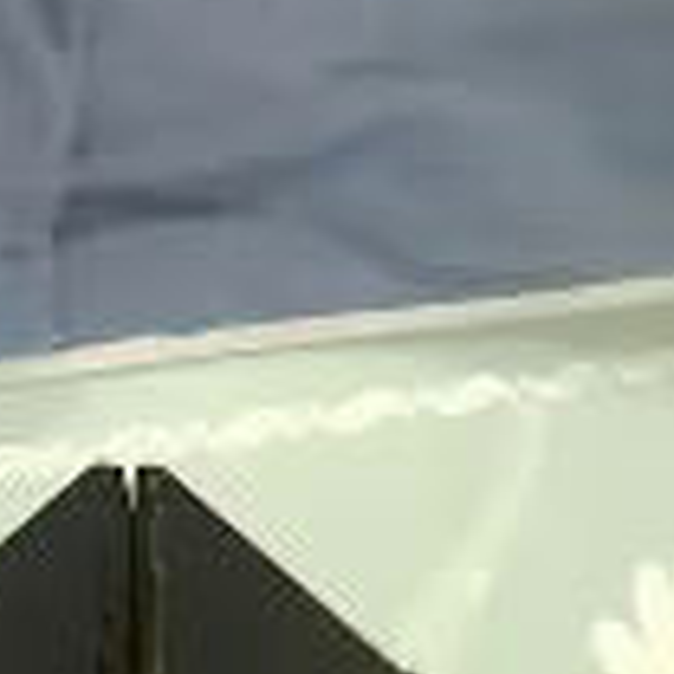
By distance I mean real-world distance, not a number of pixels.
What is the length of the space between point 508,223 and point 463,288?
0.024 meters

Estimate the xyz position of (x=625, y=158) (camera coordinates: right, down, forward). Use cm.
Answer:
(8.1, -5.0, 44.9)

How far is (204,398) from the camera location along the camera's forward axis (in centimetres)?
36.4

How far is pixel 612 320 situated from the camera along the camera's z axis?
1.464ft

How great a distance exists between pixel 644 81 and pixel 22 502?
22.4cm

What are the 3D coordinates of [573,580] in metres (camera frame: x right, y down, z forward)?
(0.064, 0.066, 0.436)

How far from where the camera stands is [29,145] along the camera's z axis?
33.5cm

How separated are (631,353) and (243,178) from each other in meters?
0.139

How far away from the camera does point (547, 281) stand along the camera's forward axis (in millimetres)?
431

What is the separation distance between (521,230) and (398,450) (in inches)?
2.80

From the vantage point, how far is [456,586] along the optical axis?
0.411 m

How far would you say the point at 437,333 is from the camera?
1.337ft

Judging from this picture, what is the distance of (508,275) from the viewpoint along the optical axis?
1.387ft

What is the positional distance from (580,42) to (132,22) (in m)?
0.143

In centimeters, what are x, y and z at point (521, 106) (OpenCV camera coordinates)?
(4.9, -6.2, 42.5)

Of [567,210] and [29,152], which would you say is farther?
[567,210]

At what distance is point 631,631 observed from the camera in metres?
0.450

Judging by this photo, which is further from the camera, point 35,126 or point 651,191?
point 651,191

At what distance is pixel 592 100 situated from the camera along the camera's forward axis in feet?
1.446

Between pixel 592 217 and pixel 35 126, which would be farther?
pixel 592 217

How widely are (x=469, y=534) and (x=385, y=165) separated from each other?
0.099m
